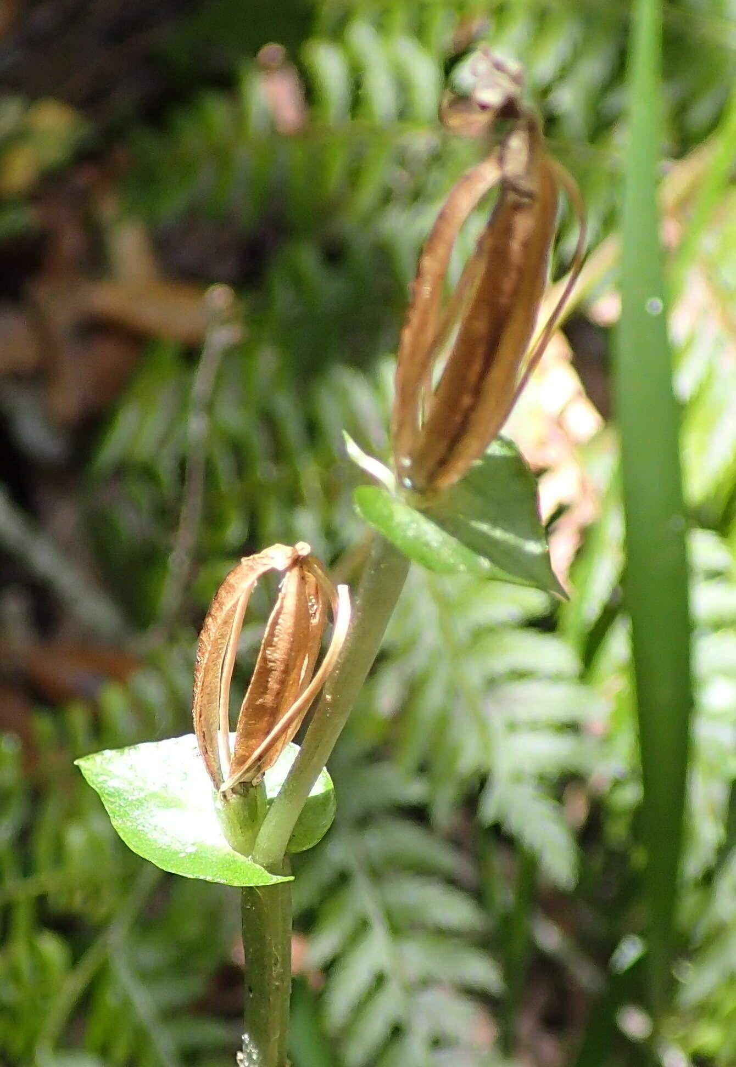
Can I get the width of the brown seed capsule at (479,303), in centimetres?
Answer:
1.0 cm.
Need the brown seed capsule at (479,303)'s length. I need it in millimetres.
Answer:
30 mm.
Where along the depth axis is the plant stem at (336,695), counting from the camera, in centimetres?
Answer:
11.3 cm.
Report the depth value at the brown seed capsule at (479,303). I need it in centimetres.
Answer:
11.1 cm.
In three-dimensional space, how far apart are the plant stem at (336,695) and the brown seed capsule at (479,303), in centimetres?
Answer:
3.0 cm.
